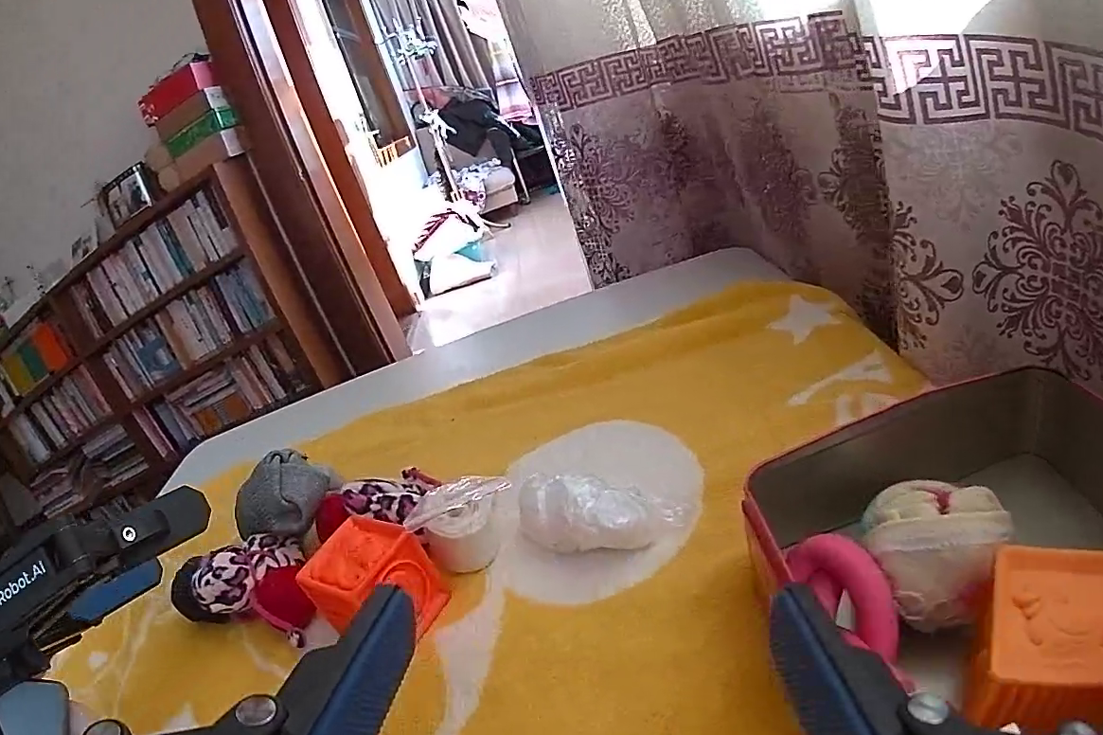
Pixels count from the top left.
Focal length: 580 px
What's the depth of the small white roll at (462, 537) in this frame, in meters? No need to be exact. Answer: 0.30 meters
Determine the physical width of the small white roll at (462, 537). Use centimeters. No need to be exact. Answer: 4 centimeters
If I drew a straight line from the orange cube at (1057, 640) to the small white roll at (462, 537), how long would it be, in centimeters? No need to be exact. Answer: 27 centimeters
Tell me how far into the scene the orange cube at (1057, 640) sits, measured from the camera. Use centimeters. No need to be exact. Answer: 13 centimeters
